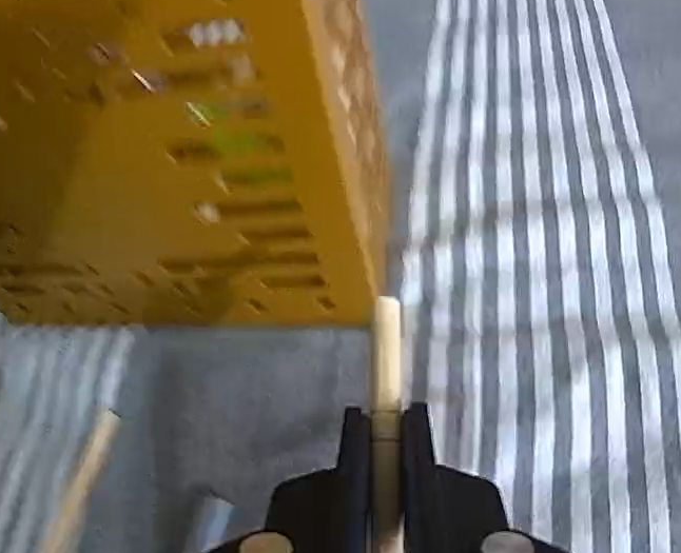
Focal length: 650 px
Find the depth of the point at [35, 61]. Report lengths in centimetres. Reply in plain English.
The camera sees the point at [35, 61] at a depth of 13.6cm.
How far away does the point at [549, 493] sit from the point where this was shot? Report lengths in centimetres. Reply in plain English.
The point at [549, 493] lies at roughly 15.5cm from the camera.
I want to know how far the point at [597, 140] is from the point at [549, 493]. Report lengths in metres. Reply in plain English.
The segment joining the point at [597, 140] and the point at [549, 493] has a length of 0.140m.
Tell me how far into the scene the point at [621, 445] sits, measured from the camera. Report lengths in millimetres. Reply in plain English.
The camera sees the point at [621, 445] at a depth of 157mm.
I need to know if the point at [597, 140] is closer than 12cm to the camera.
No
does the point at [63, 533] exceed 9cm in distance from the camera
Yes
